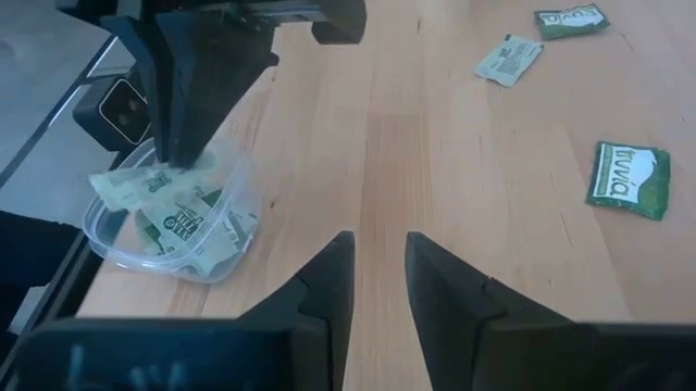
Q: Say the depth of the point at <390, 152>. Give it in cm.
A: It's about 25.9 centimetres away.
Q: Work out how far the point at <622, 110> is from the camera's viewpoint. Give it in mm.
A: It's 245 millimetres away.
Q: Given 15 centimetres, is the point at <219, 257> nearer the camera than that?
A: no
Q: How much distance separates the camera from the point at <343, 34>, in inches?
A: Somewhere near 7.1 inches.
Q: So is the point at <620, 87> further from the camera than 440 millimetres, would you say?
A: no
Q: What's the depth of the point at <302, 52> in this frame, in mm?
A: It's roughly 355 millimetres from the lens.
